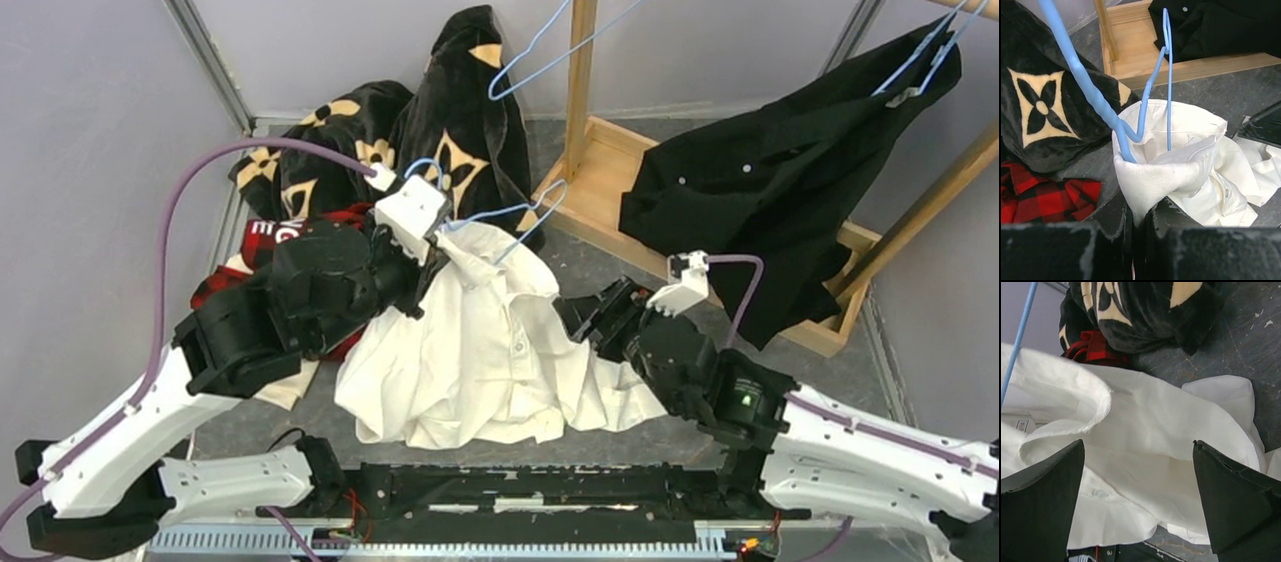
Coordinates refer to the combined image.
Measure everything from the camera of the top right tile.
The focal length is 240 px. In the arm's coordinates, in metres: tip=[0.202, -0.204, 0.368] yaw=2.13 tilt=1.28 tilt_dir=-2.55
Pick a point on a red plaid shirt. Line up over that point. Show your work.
Red plaid shirt: pixel (1023, 196)
Where the gripper would land: (1140, 177)
Error right in the picture: about -0.235 m
Error up in the picture: about 0.043 m, after correcting for the viewing angle (in raw pixels, the point is below the landing spot)
Picture right, in the arm's axes = (cos(yaw), sin(yaw)) = (cos(2.13), sin(2.13)) = (-0.531, 0.848)
Picture up, in the arm's axes = (-sin(yaw), cos(yaw)) = (-0.848, -0.531)
Move = error right * picture right + error up * picture up = -0.235 * (-0.531, 0.848) + 0.043 * (-0.848, -0.531) = (0.088, -0.222) m
New position = tip + move = (0.202, -0.204) + (0.088, -0.222) = (0.290, -0.426) m
Distance to move = sqrt(0.088^2 + (-0.222)^2) = 0.239 m
Lined up to begin with (within 0.02 m)? 0.239 >= 0.02, so no
